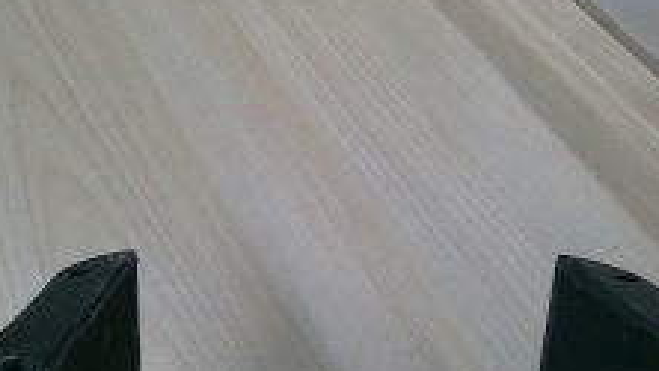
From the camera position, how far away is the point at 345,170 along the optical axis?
0.546 feet

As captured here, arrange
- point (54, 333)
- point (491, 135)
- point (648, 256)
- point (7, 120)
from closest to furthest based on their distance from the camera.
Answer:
point (54, 333) < point (648, 256) < point (491, 135) < point (7, 120)

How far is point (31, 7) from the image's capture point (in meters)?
0.219

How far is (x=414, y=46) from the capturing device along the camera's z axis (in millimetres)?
186

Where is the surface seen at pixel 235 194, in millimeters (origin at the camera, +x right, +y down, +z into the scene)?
(-24, 2, 166)

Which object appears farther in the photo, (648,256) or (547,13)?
(547,13)

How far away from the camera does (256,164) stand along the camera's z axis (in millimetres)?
171

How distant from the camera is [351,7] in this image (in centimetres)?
19.7

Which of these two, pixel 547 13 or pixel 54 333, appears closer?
pixel 54 333

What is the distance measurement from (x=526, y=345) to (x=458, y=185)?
42mm

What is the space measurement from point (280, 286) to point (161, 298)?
29 mm

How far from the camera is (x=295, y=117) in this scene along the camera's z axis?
178 millimetres

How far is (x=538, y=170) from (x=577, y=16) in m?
0.051

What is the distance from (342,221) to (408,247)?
0.68 inches

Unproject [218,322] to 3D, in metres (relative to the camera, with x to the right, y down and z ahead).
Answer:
(-0.026, 0.032, 0.148)

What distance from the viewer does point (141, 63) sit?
19.6cm

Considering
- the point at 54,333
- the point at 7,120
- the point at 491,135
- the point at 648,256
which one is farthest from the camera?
the point at 7,120

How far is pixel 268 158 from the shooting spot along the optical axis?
17.1 centimetres

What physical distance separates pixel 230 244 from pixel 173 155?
0.111ft

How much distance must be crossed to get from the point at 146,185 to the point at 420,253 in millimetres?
75

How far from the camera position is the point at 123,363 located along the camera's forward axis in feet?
0.287

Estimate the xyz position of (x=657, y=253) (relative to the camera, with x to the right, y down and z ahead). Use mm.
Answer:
(71, 15, 145)

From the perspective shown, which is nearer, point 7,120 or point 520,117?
point 520,117
